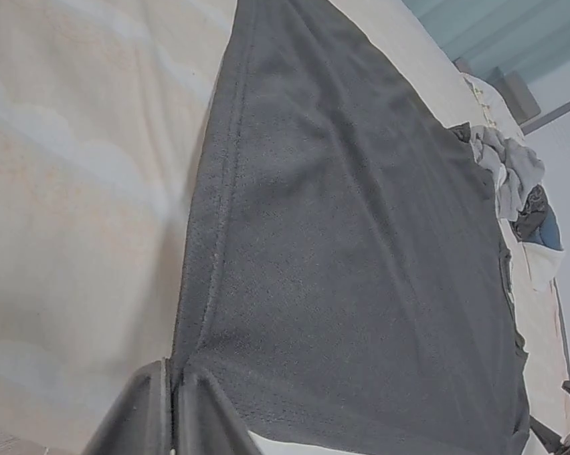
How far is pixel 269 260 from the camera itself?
0.164 meters

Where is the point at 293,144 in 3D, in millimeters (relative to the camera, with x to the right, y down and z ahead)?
(6, -48, 203)

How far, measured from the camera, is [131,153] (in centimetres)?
12.3

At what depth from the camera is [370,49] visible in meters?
0.391

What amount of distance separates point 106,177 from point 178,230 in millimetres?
35

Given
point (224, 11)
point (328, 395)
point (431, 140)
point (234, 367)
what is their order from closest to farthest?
point (234, 367) → point (328, 395) → point (224, 11) → point (431, 140)

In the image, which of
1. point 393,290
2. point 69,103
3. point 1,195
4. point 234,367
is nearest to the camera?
point 1,195

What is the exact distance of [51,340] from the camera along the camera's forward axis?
88mm

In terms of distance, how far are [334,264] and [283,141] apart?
7.5 centimetres

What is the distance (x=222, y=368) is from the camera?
130 mm

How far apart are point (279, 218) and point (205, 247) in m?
0.053

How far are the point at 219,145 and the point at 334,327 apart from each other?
0.112 metres

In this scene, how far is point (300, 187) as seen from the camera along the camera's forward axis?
197 mm

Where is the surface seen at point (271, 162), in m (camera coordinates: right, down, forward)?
(-0.006, -0.034, 0.184)

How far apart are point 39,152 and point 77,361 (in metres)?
0.072

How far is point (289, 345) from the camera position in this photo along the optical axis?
0.161 m

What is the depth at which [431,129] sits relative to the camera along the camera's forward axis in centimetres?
46.0

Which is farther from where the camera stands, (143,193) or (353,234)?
(353,234)

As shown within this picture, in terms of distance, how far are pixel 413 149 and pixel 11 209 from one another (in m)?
0.374

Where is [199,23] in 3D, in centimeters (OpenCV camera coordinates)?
(-4.6, -12.4, 18.6)

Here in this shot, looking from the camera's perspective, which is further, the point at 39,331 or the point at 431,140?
the point at 431,140

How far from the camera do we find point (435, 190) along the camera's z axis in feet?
1.276

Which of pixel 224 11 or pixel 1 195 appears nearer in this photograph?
pixel 1 195
